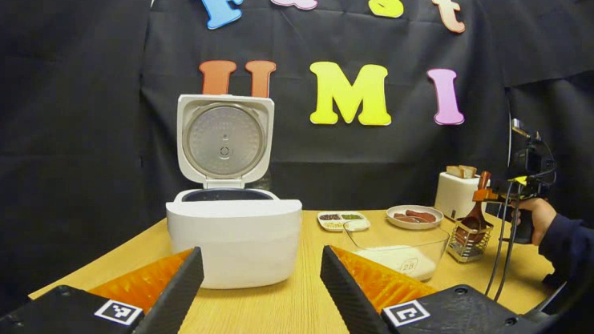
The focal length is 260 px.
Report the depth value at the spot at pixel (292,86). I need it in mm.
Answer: approximately 946 mm
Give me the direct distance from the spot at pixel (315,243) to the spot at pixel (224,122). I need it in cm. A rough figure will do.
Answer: approximately 40 cm
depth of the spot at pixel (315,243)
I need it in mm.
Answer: approximately 614 mm
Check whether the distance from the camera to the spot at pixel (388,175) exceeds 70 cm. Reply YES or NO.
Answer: YES
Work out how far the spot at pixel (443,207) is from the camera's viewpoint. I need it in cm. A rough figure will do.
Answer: approximately 77 cm
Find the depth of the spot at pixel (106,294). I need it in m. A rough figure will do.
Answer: approximately 0.07 m
